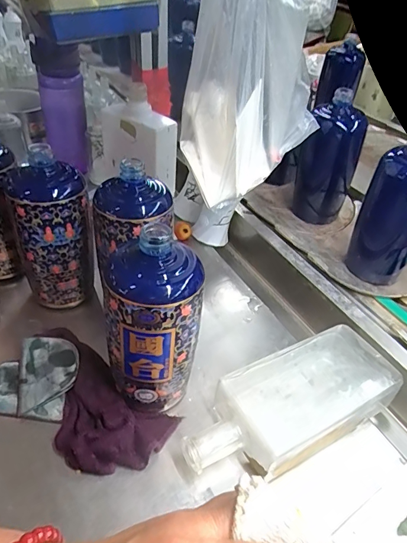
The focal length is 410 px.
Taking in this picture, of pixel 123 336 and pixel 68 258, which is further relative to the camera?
pixel 68 258

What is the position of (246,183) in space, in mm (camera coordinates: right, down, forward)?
(50, -100, 467)

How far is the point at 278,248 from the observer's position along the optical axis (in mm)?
577

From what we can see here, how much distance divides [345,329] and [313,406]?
0.118 meters

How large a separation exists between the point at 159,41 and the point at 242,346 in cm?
42.0

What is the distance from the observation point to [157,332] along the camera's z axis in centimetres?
32.3

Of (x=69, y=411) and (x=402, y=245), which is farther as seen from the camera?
(x=402, y=245)

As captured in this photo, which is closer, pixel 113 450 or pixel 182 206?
pixel 113 450

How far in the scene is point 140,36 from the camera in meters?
0.533

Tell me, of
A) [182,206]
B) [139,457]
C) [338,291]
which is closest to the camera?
[139,457]

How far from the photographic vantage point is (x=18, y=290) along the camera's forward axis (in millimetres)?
547

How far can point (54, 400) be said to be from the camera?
40.0cm

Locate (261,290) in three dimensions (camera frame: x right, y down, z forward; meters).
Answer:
(0.085, 0.027, 0.603)

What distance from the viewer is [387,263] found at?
0.535m

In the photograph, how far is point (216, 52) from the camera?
1.229ft

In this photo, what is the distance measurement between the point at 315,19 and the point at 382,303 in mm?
1835

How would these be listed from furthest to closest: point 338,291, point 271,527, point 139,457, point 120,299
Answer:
point 338,291
point 139,457
point 120,299
point 271,527

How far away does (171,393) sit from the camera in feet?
1.271

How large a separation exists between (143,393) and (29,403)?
11.4 cm

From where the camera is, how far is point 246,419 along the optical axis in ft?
1.183

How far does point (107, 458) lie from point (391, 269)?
413 millimetres

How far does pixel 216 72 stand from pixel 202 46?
2.5 centimetres

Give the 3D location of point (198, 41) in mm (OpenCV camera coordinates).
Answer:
(-5, -208, 371)
